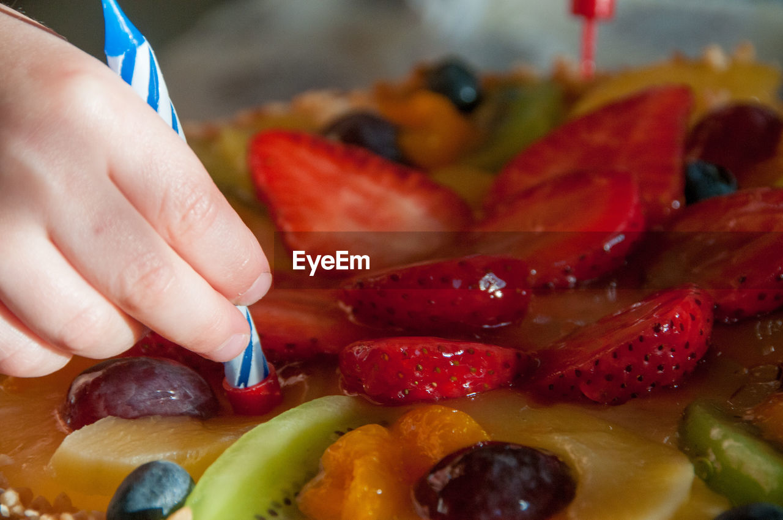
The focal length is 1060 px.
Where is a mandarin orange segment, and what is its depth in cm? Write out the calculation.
Pixel: (427, 125)
Endpoints: (376, 90), (463, 151)
Apparent size = sqrt((463 - 376)**2 + (151 - 90)**2) = 106 px
Physical size ~ 2.2 cm
Depth = focal length * physical size / apparent size = 1060 * 2.2 / 106 = 22.0 cm
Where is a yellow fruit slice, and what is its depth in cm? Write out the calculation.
Pixel: (140, 446)
Endpoints: (49, 465), (254, 424)
Apparent size = sqrt((254 - 49)**2 + (465 - 424)**2) = 209 px
Physical size ~ 2.6 cm
Depth = focal length * physical size / apparent size = 1060 * 2.6 / 209 = 13.2 cm
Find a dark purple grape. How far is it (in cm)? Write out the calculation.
Pixel: (137, 391)
Endpoints: (67, 396), (210, 388)
Apparent size = sqrt((210 - 67)**2 + (396 - 388)**2) = 143 px
Physical size ~ 1.8 cm
Depth = focal length * physical size / apparent size = 1060 * 1.8 / 143 = 13.3 cm
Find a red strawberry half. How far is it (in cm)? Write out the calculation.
Pixel: (351, 200)
Endpoints: (251, 167), (463, 228)
Apparent size = sqrt((463 - 251)**2 + (228 - 167)**2) = 221 px
Physical size ~ 3.8 cm
Depth = focal length * physical size / apparent size = 1060 * 3.8 / 221 = 18.2 cm
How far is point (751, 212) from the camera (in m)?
0.154
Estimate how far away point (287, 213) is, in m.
0.178
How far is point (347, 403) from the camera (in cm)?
13.8
